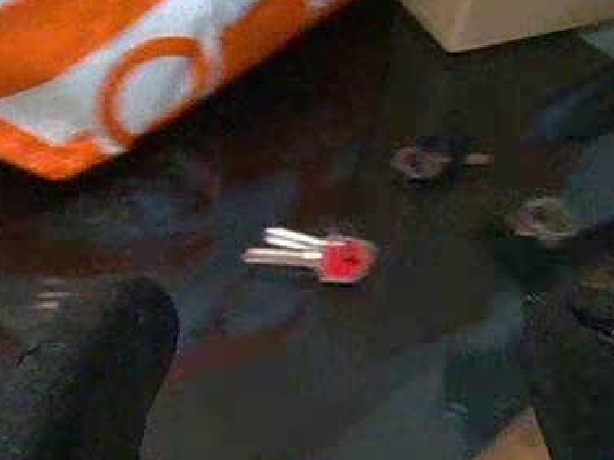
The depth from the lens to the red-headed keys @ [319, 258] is 28.8 cm.
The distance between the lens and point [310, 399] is 26.1 cm.
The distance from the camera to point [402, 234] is 31.2 cm.
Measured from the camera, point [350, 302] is 28.8 cm away.
